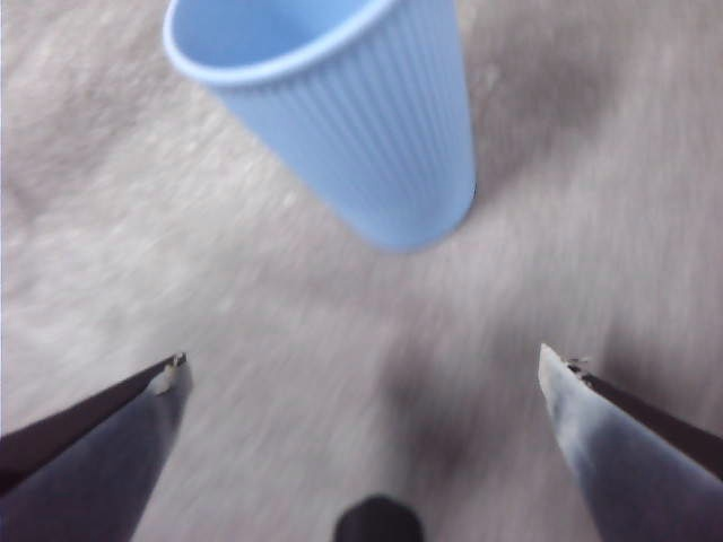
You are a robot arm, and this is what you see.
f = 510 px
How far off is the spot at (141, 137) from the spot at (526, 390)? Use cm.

27.5 cm

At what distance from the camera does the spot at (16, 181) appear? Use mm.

350 mm

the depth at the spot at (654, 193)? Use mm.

184 mm

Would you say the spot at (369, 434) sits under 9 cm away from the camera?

no

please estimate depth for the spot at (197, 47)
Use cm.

14.7 cm

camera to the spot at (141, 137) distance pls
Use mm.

320 mm

